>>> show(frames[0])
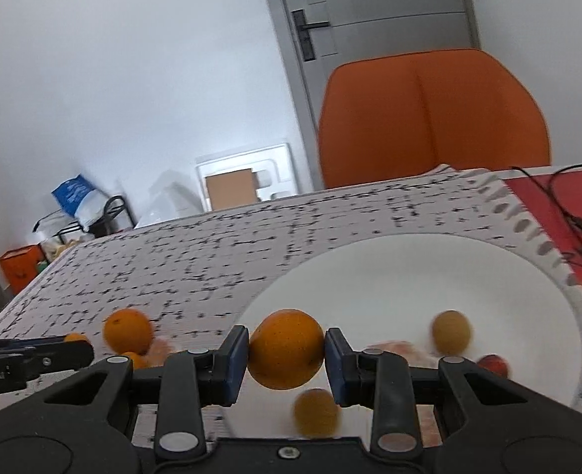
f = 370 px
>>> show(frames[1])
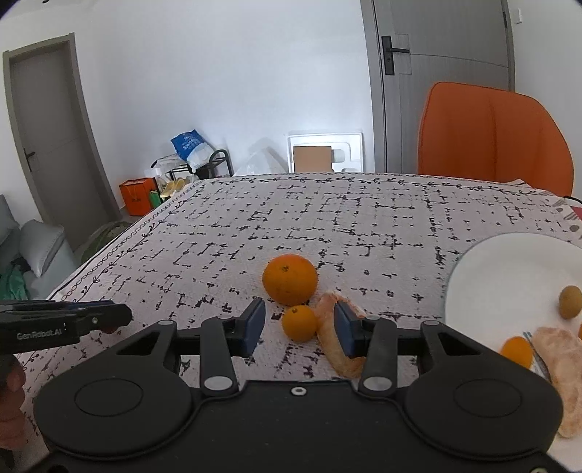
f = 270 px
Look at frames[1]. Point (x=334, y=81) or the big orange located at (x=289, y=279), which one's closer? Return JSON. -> {"value": "big orange located at (x=289, y=279)"}
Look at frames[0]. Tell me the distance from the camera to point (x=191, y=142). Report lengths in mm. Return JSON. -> {"value_mm": 1727}
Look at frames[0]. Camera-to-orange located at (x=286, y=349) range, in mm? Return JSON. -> {"value_mm": 124}
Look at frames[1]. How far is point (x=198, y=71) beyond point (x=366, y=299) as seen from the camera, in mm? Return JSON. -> {"value_mm": 1311}
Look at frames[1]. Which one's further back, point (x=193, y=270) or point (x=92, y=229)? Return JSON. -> {"value": "point (x=92, y=229)"}
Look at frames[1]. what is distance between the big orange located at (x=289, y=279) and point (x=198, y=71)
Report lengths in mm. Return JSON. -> {"value_mm": 1905}
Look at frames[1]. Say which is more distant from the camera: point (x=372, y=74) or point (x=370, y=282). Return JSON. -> {"value": "point (x=372, y=74)"}
